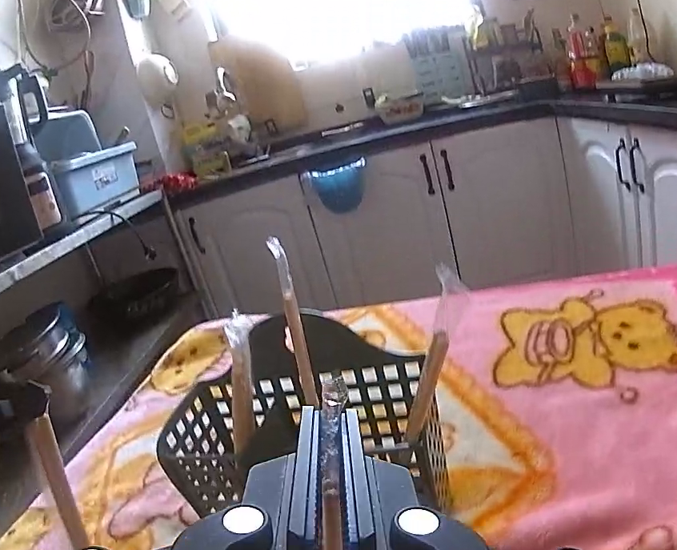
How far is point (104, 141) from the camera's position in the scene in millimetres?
1710

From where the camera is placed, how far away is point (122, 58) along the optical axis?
162.2 centimetres

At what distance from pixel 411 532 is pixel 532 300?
567mm

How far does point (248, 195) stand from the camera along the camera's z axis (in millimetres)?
1516

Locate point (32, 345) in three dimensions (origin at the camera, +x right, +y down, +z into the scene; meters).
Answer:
(-0.596, 0.130, 0.818)

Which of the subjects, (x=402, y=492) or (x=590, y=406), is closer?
(x=402, y=492)

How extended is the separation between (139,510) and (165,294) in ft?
3.51

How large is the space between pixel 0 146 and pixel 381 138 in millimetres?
1051

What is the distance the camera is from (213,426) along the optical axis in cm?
35.2

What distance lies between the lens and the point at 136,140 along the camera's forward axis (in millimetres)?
1720

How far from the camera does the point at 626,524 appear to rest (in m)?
0.25

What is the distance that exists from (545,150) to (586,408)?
1.23 metres

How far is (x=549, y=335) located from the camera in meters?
0.50

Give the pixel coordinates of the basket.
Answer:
(205, 450)

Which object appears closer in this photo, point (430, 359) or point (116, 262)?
point (430, 359)

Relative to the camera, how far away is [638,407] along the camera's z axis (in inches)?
13.78

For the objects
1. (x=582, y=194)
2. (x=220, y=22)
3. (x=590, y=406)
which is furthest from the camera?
(x=220, y=22)

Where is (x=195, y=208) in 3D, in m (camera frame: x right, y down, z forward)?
(-0.461, -0.219, 1.542)
